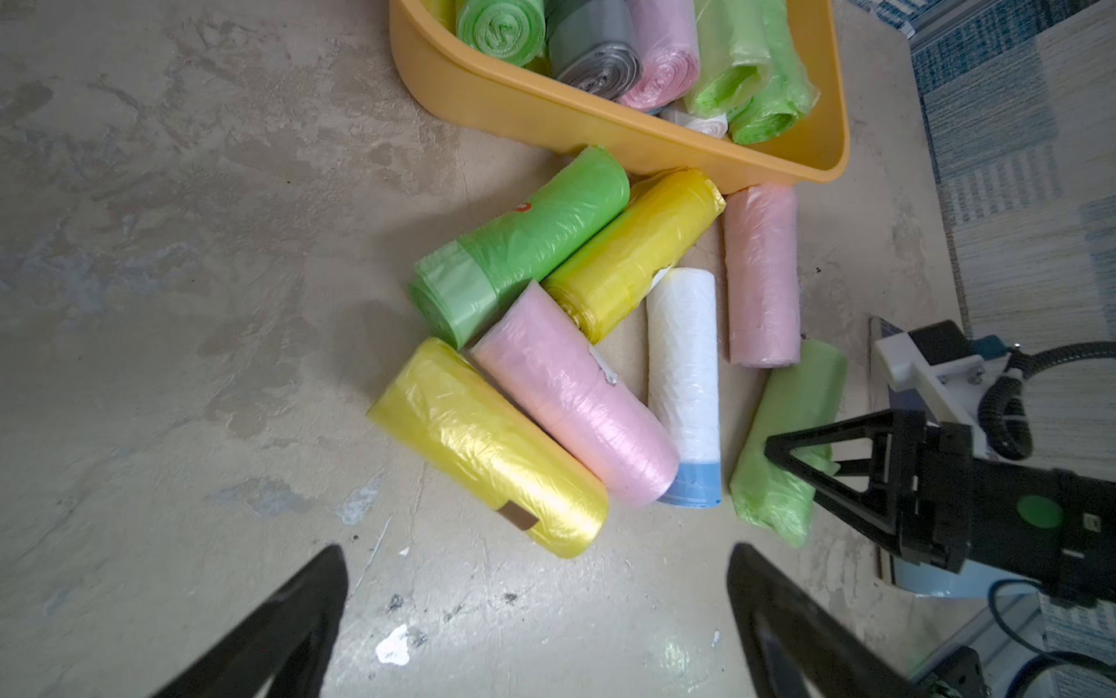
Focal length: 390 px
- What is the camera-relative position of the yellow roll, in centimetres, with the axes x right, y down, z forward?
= (-2.3, 4.7, 18.4)
